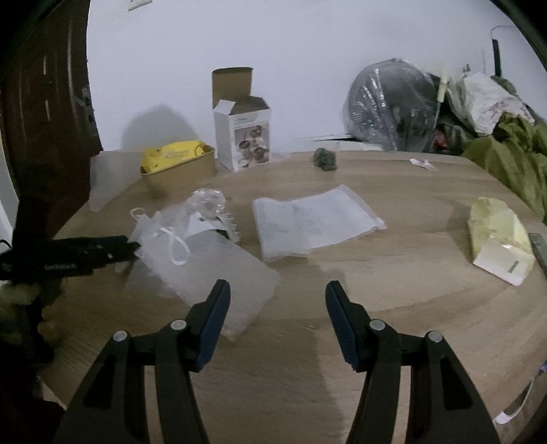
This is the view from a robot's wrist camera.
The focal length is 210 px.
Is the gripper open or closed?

The gripper is open, with its two dark fingers apart.

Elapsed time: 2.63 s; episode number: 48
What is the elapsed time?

The elapsed time is 2.63 s.

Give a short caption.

Two dark gripper fingers reach over a wooden table scattered with packaging and clear plastic.

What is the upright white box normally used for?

Packaging a product

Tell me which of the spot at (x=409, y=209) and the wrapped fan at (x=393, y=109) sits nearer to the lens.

The spot at (x=409, y=209).

